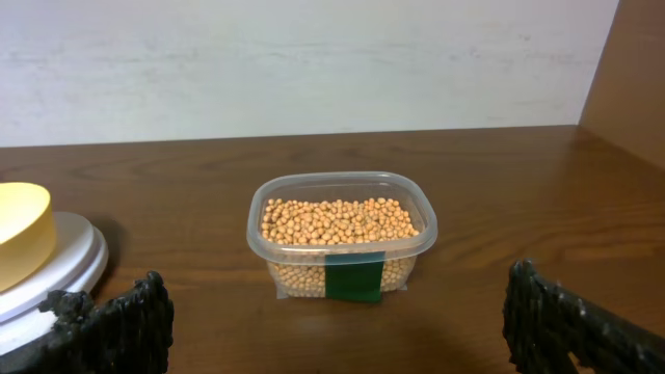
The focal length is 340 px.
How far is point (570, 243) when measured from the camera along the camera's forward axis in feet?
1.194

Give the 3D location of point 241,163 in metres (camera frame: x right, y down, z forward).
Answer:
(-0.136, -0.034, 0.524)

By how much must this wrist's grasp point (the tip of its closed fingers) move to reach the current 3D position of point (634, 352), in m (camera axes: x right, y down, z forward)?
(0.051, -0.007, -0.039)

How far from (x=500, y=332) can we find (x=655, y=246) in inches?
9.21

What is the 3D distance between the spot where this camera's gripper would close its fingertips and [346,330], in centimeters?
19.8

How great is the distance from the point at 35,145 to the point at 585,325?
0.769m

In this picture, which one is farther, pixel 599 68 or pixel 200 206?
pixel 599 68

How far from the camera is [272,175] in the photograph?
0.495 metres

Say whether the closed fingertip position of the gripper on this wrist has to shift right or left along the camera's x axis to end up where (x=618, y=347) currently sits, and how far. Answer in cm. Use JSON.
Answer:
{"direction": "right", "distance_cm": 5.0}

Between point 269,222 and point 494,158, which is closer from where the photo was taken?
point 269,222

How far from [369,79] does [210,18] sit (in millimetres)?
271

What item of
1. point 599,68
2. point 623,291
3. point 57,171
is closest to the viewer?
point 623,291

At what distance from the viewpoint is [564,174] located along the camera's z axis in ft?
1.620

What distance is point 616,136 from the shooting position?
58.2cm

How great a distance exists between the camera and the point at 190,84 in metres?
0.557

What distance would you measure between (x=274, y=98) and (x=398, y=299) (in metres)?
0.410

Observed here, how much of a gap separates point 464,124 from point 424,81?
12.4 centimetres

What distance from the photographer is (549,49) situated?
59.0 centimetres

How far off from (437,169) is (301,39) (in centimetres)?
29.8

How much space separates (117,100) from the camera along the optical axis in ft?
1.824

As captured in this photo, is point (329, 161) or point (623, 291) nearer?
point (623, 291)

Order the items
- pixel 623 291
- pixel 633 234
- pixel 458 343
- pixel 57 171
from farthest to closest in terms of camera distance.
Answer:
pixel 57 171 > pixel 633 234 > pixel 623 291 > pixel 458 343

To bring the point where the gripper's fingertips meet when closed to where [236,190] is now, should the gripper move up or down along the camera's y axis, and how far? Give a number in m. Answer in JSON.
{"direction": "up", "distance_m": 0.027}

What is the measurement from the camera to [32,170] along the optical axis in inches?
20.06

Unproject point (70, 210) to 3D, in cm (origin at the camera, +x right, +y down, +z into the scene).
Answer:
(-32.6, 3.2, 42.0)

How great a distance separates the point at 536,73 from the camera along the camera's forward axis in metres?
0.609

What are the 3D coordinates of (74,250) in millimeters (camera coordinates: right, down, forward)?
(-229, 59, 300)
